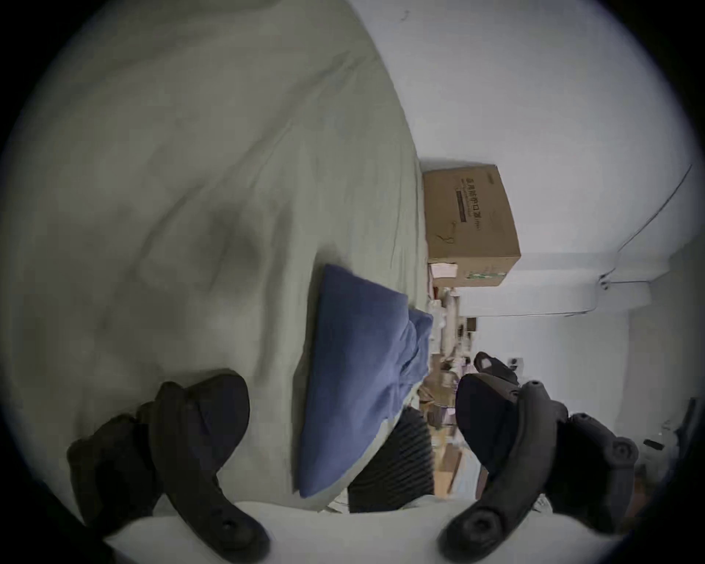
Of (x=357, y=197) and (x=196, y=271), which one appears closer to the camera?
(x=196, y=271)

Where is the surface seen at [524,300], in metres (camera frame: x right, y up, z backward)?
(2.904, -0.303, -2.747)

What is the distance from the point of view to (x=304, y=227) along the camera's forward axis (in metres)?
0.137

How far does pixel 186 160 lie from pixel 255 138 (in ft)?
0.154

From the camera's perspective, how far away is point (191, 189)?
0.214ft

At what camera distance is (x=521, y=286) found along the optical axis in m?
2.806

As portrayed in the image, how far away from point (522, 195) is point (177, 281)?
1.775 meters

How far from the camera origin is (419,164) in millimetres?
979

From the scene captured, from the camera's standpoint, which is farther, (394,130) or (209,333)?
(394,130)

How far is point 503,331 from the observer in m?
2.923

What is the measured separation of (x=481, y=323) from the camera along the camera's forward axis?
310.8 cm

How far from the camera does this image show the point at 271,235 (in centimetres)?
11.0

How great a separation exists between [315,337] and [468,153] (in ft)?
4.260

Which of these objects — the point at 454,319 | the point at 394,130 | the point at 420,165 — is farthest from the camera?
the point at 454,319

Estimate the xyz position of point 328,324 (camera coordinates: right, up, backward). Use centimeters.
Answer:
(-1.7, -2.9, -14.6)

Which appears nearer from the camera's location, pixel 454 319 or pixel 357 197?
pixel 357 197

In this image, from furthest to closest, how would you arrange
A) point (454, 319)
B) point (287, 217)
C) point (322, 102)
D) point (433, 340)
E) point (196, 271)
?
point (454, 319)
point (433, 340)
point (322, 102)
point (287, 217)
point (196, 271)

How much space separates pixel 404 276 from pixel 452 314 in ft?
4.157

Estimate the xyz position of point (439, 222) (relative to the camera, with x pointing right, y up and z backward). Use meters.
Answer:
(0.459, 0.323, -1.021)

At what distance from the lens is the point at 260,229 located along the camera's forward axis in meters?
0.103

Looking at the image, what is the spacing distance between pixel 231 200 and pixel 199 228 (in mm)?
22

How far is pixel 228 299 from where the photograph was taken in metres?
0.086

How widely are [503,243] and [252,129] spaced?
111.2 cm
